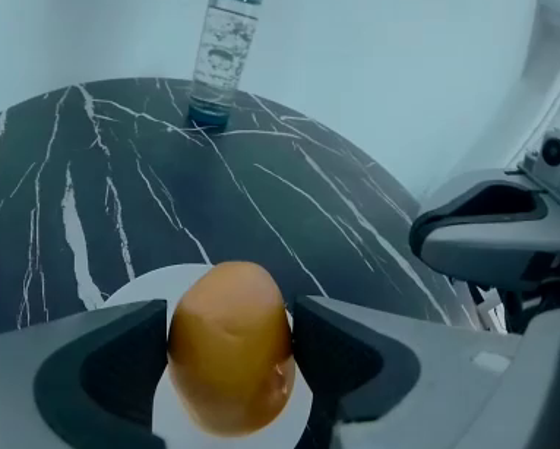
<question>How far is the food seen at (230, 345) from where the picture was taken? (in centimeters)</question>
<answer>About 7.9 cm.</answer>
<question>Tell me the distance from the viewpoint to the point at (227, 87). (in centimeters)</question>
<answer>Close to 28.4 cm.</answer>
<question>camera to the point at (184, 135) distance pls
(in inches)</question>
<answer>10.8 in, roughly.</answer>
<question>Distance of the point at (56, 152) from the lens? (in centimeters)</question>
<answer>The depth is 16.1 cm.</answer>
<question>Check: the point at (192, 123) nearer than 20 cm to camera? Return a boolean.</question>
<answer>False</answer>
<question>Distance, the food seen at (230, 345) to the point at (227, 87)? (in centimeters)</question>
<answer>~33.1 cm</answer>
